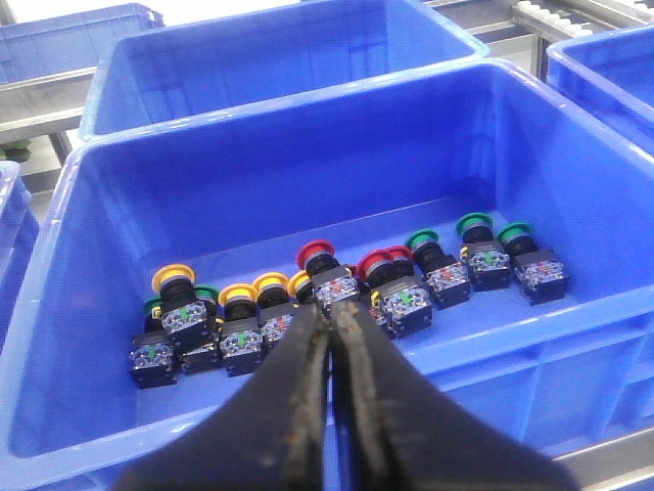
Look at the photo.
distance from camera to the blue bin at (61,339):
32 centimetres.
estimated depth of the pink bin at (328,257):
Not visible.
